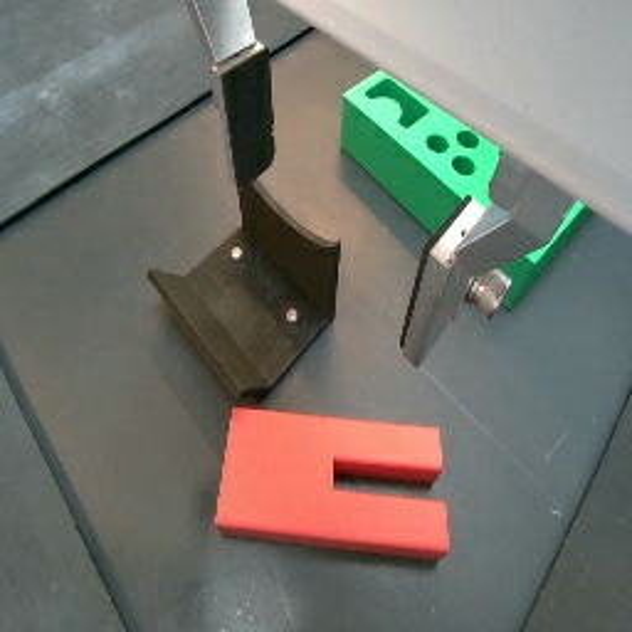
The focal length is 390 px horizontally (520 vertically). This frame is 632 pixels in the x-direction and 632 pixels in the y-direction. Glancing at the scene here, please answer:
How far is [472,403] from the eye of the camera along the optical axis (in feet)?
1.019

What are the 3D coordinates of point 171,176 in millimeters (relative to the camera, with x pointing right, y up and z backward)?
(-152, 116, -424)

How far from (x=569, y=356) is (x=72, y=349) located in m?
0.428

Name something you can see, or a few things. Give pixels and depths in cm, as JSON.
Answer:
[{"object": "fixture", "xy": [250, 304], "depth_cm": 34.2}]

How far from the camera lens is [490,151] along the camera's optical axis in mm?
369

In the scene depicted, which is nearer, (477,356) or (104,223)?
(477,356)

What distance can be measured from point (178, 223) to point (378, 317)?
0.214m

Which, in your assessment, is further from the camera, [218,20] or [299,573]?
[299,573]

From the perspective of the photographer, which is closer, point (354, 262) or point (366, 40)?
point (366, 40)

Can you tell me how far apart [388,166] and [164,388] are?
271 mm

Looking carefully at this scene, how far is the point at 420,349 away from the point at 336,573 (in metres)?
0.173

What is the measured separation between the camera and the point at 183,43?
0.467m

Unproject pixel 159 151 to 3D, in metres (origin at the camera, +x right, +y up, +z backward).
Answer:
(-0.172, 0.142, -0.441)

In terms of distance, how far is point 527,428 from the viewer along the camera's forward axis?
0.301 metres

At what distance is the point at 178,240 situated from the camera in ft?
1.257

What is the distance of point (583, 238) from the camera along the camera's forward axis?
0.388 m

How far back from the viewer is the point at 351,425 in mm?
276

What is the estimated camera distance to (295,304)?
34.2cm
